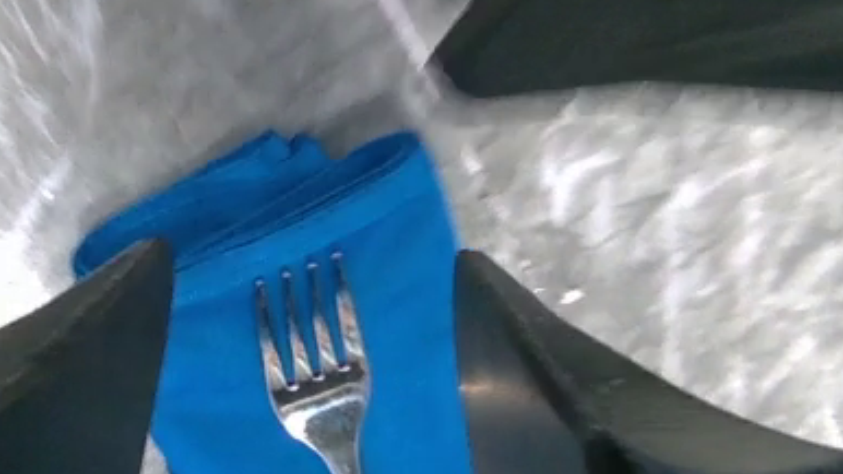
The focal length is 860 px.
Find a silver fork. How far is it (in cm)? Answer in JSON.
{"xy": [319, 400], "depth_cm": 22.1}
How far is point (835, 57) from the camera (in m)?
0.12
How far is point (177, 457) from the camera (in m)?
0.21
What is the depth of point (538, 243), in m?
0.24
